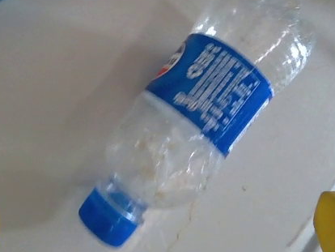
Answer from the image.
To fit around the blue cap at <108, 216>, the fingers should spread 1.6 cm.
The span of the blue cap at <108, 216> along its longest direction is 2.8 cm.
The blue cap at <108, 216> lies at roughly 15.2 cm from the camera.
